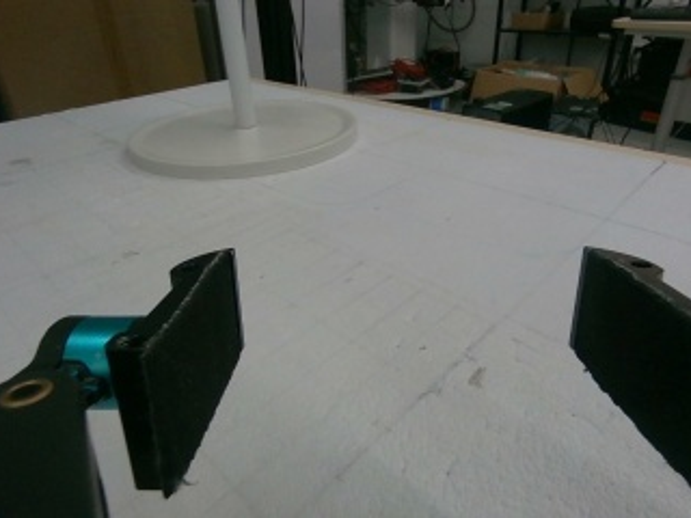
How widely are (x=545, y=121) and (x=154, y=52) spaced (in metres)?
1.33

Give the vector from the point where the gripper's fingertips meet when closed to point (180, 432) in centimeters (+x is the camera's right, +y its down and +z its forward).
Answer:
(-3.8, 2.1, -3.7)

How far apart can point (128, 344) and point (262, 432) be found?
0.10 meters

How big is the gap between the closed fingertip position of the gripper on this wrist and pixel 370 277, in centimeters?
12.5

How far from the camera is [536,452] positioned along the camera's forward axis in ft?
0.48

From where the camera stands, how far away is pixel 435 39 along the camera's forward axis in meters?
3.09

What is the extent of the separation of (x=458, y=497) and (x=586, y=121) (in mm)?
1738

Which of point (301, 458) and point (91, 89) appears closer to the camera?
point (301, 458)

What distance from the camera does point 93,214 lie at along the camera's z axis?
315 mm

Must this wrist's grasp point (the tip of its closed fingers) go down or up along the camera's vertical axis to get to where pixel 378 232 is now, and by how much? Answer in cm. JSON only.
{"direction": "up", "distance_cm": 2.2}

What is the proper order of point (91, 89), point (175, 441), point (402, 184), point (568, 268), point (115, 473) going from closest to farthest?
point (175, 441) → point (115, 473) → point (568, 268) → point (402, 184) → point (91, 89)

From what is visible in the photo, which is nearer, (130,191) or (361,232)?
(361,232)

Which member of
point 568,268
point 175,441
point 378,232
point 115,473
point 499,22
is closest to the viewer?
point 175,441

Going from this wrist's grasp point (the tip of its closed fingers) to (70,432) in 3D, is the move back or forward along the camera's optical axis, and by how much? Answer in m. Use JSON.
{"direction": "back", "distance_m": 0.059}

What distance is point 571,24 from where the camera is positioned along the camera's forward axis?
8.499 feet

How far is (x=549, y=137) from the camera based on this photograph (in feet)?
1.36

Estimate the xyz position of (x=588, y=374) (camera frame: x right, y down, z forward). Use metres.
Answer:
(0.091, 0.043, 0.173)

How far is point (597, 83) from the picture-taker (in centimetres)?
241.3

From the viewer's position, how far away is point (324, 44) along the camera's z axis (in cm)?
227.7

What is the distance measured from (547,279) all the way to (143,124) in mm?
445

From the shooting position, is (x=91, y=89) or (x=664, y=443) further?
(x=91, y=89)

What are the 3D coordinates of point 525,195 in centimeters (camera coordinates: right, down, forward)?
(12.2, -4.3, 31.3)

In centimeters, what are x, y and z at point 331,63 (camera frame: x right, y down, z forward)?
(-6.9, -97.9, 234.8)

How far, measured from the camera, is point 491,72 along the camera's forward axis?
239.2 centimetres

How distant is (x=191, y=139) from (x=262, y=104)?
0.422ft

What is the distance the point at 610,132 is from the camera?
2299 mm

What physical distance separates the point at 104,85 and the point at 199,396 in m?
1.58
